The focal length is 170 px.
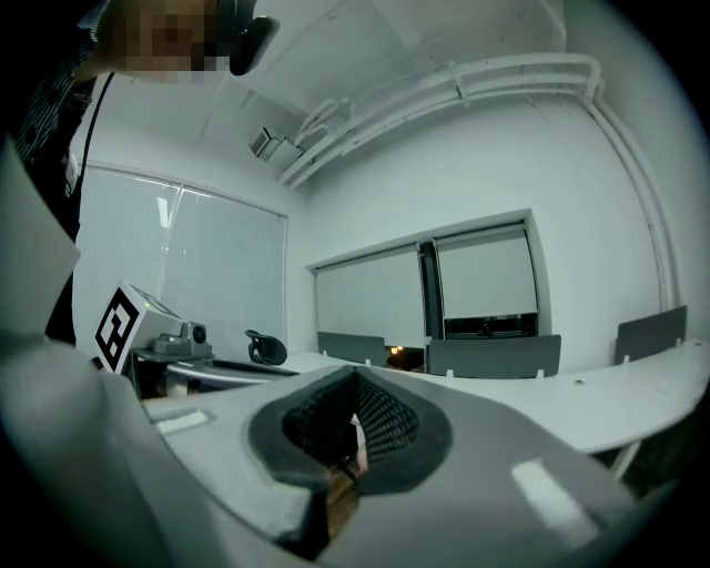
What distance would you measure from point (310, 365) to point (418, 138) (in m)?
2.307

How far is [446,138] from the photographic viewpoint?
3.520 ft

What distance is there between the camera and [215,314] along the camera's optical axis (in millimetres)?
1175

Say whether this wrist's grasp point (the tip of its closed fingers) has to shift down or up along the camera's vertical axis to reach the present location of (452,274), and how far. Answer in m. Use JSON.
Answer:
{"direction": "up", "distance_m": 0.104}

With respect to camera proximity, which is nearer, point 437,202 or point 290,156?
point 437,202

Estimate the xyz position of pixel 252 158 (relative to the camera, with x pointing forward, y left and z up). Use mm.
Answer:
(1521, 1220, 1456)

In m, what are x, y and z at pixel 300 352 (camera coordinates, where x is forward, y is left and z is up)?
(1.785, 0.640, -0.820)

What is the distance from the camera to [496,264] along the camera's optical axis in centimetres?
99.5

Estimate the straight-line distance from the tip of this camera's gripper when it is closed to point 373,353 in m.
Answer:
1.304

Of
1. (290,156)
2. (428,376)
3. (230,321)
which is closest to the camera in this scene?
(428,376)

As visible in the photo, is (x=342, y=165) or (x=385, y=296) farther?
(x=342, y=165)

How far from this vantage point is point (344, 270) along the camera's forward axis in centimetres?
181.2

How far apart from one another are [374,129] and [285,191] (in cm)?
128.1

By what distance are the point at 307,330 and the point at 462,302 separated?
1.648 metres

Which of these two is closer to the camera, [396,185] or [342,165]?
[396,185]

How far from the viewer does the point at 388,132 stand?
1.435 meters

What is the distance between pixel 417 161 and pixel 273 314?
2018 millimetres

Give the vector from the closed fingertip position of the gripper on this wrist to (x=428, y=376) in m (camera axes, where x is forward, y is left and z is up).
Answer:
(0.876, -0.498, -0.591)

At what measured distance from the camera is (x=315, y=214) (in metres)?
2.006

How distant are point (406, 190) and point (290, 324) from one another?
177.7cm

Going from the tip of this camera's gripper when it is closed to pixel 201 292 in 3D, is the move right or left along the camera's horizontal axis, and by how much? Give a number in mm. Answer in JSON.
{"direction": "left", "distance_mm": 1281}

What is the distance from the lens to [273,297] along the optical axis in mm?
1648

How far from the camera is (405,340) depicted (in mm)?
1345

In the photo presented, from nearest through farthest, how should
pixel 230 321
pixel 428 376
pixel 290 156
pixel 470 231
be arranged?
pixel 428 376 < pixel 470 231 < pixel 230 321 < pixel 290 156

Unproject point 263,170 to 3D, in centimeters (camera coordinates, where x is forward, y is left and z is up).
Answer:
(164.1, 110.8, 133.3)

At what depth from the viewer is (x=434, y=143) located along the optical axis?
1.139 meters

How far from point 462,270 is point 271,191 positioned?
2.143 m
